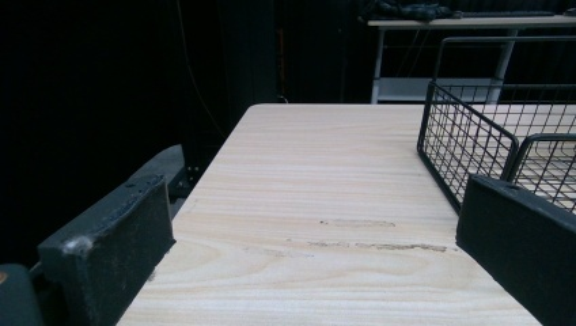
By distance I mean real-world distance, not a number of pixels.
The spot at pixel (291, 275) and the spot at pixel (238, 298) are 3.6 cm apart.
The spot at pixel (199, 200) and the spot at pixel (281, 222) are 8.2 cm apart.
The spot at pixel (322, 37) and the spot at pixel (72, 135) are 123.0 cm apart.
From the camera's viewpoint, the closer of the spot at pixel (238, 298) and the spot at pixel (281, 222) is the spot at pixel (238, 298).
From the look of it, the spot at pixel (413, 193) is 26.7 cm from the camera.
Relative to the camera, the spot at pixel (291, 275) sits at a depth of 19.0 cm.
The camera is separated from the spot at pixel (322, 37) by 157.2 cm.
